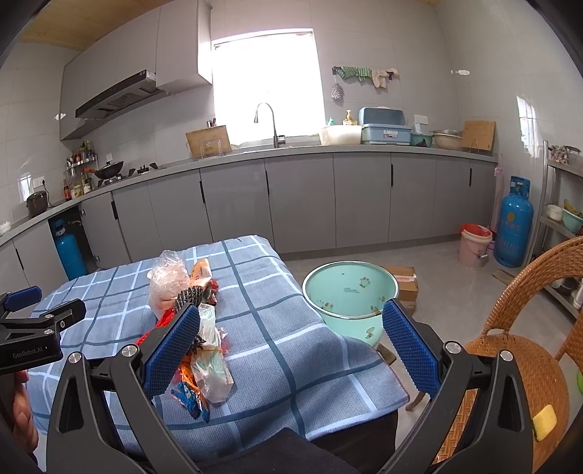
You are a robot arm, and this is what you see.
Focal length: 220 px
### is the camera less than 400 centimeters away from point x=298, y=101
Yes

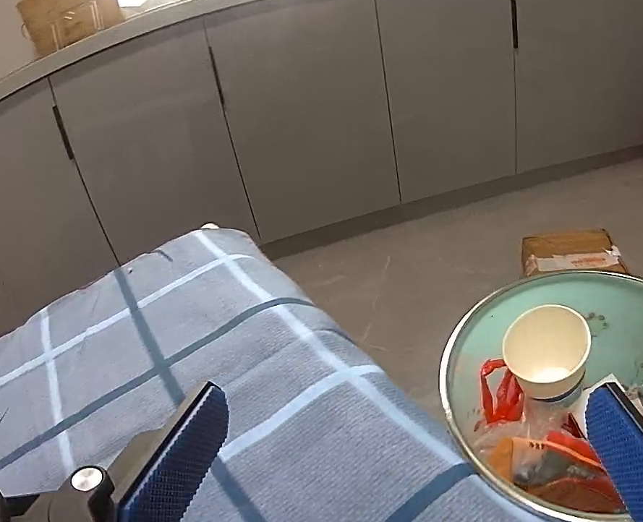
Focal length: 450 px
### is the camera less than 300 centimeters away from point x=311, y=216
Yes

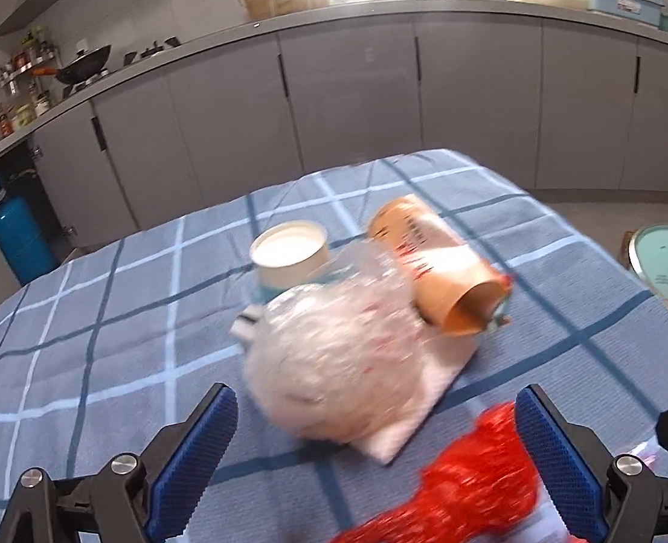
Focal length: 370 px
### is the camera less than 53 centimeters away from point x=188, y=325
Yes

